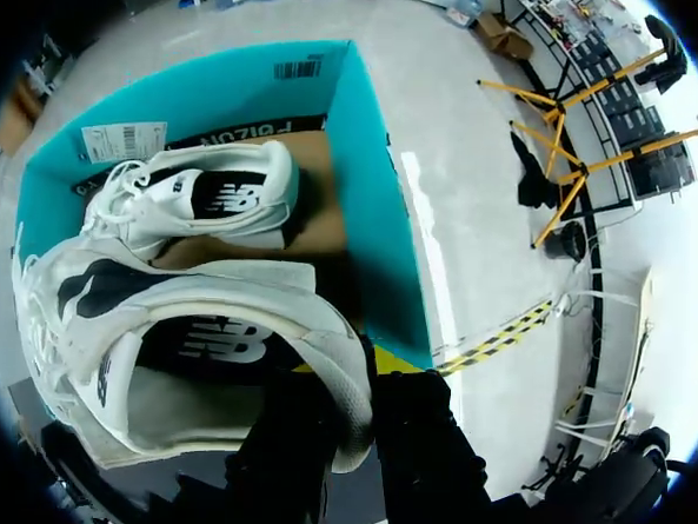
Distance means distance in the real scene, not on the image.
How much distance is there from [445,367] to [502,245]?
30.94 inches

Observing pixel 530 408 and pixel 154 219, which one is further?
pixel 530 408

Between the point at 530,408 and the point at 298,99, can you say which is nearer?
the point at 298,99

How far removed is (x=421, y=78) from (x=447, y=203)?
89.1cm

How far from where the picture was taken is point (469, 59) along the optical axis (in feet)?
4.582

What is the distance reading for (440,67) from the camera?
130.4cm

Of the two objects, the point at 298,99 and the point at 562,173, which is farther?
the point at 562,173

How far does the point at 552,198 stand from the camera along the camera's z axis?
136.7 centimetres

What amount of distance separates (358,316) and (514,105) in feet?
7.507

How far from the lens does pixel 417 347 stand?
0.160 metres

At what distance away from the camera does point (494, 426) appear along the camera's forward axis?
123.7 cm

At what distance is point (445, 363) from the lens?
117.0 centimetres

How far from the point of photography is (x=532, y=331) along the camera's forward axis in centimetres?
132.9

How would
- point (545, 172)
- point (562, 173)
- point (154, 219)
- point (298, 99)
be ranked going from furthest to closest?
point (562, 173) > point (545, 172) > point (298, 99) > point (154, 219)

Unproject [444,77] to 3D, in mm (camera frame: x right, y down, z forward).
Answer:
(658, -1296, 1298)

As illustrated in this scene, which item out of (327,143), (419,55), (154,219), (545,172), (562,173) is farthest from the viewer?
(562,173)

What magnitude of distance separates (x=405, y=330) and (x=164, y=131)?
12.09 inches

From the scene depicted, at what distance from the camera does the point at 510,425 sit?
1270 millimetres

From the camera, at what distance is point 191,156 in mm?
175

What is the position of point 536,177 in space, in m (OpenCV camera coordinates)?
(1.330, -0.602, 1.332)

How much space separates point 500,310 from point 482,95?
1.542 m

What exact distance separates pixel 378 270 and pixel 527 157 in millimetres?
1914

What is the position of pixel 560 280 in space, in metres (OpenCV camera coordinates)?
(1.663, 0.157, 1.434)
